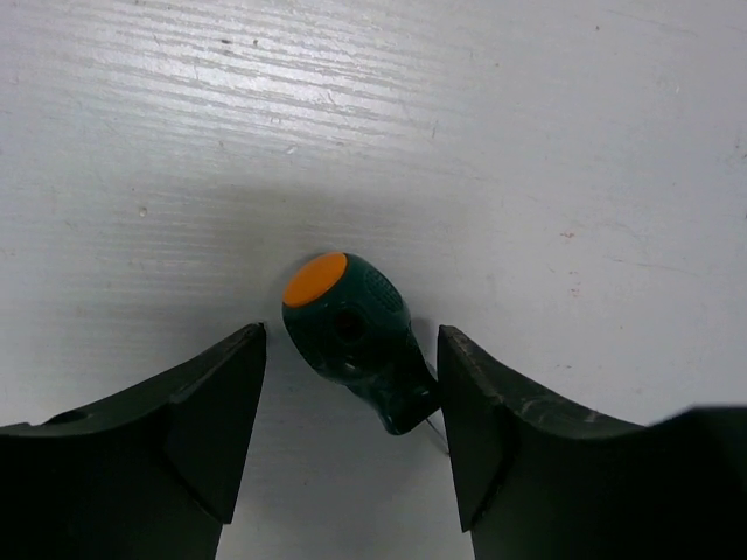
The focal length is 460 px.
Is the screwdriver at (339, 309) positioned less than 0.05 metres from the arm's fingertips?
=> Yes
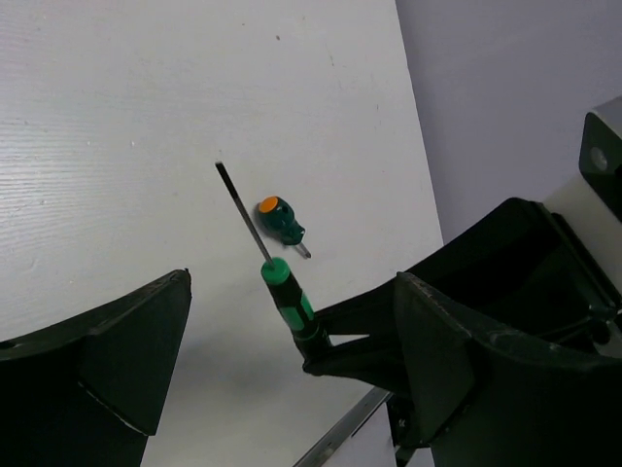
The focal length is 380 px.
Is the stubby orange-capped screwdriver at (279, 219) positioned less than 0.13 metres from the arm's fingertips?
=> No
